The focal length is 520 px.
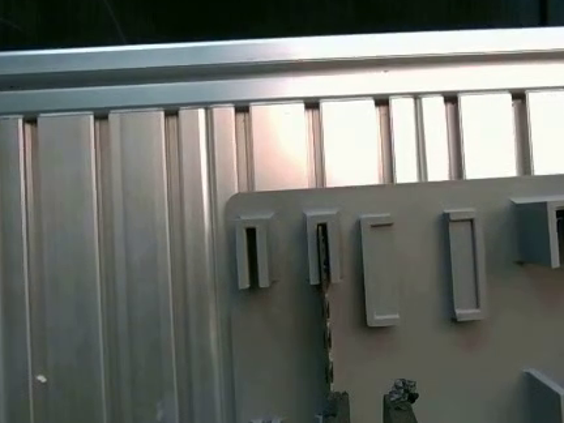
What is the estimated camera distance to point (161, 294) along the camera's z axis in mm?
296

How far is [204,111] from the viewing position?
29.7cm

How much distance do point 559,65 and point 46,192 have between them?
302mm

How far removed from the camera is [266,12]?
109.3 centimetres

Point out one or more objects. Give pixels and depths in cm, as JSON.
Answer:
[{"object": "grey fixture plate", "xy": [439, 360], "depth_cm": 28.0}]

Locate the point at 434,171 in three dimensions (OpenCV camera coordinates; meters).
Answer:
(0.086, -0.023, 0.287)

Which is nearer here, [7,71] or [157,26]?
[7,71]

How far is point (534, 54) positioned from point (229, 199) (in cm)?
19.5

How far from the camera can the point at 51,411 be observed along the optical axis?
299 millimetres

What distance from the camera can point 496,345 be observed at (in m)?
0.278

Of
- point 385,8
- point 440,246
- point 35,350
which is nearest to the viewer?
point 440,246

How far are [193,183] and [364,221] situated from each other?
0.322 ft

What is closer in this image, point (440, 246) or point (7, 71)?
point (440, 246)

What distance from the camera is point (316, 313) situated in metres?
0.285

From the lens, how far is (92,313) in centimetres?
29.8

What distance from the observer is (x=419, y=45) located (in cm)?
28.8

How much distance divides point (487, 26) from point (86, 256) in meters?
1.037

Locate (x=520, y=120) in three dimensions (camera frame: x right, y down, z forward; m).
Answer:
(0.138, -0.053, 0.287)
